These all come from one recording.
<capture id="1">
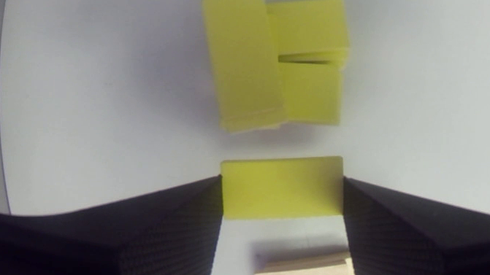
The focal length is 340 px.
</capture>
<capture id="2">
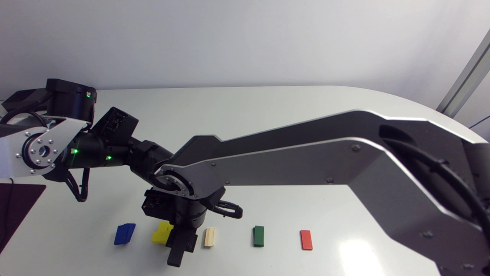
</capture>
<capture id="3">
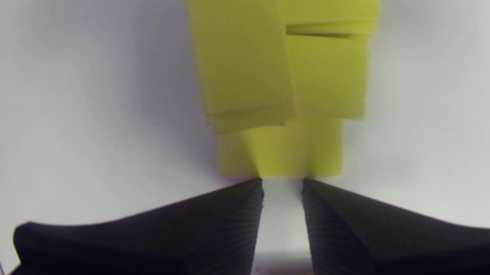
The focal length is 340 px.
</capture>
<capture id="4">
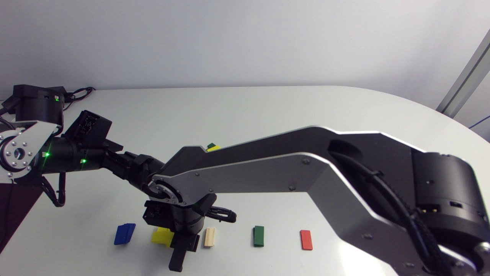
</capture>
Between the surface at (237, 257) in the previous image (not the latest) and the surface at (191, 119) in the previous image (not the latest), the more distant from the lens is the surface at (191, 119) in the previous image (not the latest).
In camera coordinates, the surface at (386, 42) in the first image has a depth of 138 millimetres.
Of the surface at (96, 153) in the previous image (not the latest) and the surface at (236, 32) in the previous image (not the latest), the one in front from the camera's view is the surface at (236, 32) in the previous image (not the latest).
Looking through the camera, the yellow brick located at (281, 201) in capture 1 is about 141 millimetres away.
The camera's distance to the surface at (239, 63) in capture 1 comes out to 104 millimetres.
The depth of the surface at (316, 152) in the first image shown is 143 millimetres.
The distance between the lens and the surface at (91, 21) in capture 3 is 119 millimetres.
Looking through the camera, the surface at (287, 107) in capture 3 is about 73 millimetres away.
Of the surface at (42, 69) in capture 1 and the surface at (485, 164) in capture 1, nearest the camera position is the surface at (485, 164) in capture 1.
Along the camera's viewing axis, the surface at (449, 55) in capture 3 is 103 millimetres out.
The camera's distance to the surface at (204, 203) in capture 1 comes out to 118 millimetres.
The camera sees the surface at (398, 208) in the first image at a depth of 86 millimetres.
